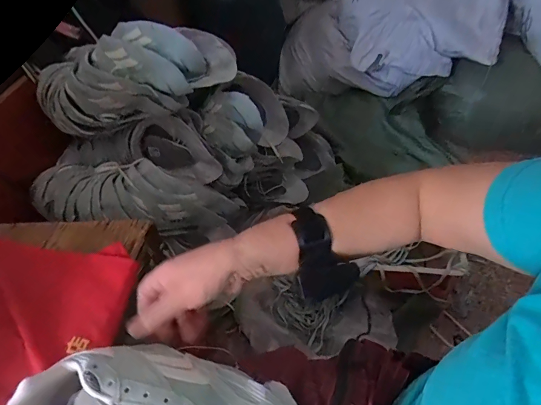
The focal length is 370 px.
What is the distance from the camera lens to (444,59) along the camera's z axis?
1.016m

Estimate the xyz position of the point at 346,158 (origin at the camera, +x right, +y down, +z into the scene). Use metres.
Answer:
(0.245, -0.143, 1.175)

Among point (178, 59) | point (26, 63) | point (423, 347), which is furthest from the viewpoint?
point (26, 63)

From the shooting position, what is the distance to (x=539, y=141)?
1178 mm

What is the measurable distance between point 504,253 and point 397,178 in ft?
0.461

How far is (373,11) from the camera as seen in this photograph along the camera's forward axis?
104.1 centimetres

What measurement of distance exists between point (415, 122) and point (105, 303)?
1104mm

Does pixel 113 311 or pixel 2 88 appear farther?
pixel 2 88

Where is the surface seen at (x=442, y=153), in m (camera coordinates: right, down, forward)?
(0.557, -0.160, 1.177)

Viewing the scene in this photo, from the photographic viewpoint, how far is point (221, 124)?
32.55 inches

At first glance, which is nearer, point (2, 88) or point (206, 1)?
point (2, 88)

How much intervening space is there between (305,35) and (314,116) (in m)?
0.366

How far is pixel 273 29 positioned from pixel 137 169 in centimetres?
85.7

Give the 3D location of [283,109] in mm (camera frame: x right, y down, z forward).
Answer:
(34, -243, 957)

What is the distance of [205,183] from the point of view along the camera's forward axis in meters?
0.886

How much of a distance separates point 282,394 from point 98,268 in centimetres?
30.2

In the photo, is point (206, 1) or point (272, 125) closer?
point (272, 125)

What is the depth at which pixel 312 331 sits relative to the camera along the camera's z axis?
841 mm

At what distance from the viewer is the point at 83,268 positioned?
19.41 inches

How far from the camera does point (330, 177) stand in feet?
3.384

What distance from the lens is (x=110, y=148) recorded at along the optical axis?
84.7cm

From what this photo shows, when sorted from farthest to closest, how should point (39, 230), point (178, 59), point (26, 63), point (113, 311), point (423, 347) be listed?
point (26, 63) > point (423, 347) > point (178, 59) > point (39, 230) > point (113, 311)

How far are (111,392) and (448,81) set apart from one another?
3.737 ft
